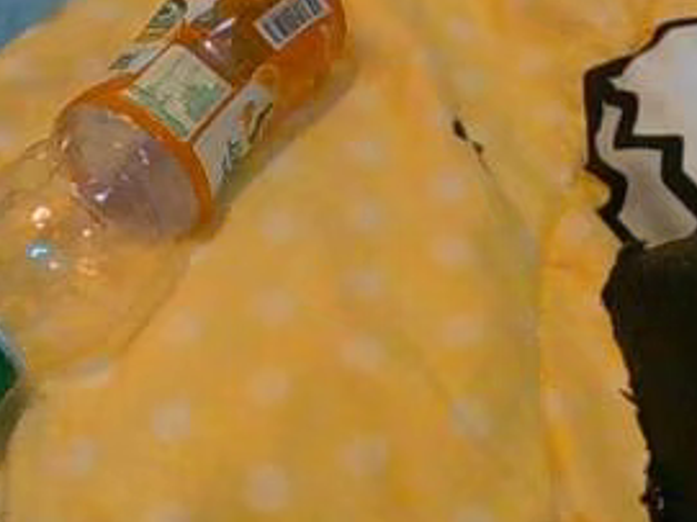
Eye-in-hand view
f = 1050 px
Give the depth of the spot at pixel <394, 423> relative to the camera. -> Roughly 280 millimeters
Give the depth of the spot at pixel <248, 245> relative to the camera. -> Roughly 314 millimeters
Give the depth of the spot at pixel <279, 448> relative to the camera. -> Roughly 276 millimeters
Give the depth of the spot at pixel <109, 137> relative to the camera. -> Roughly 303 millimeters
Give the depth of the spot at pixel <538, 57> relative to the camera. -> Roughly 373 millimeters
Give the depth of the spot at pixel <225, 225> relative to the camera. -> Roughly 319 millimeters
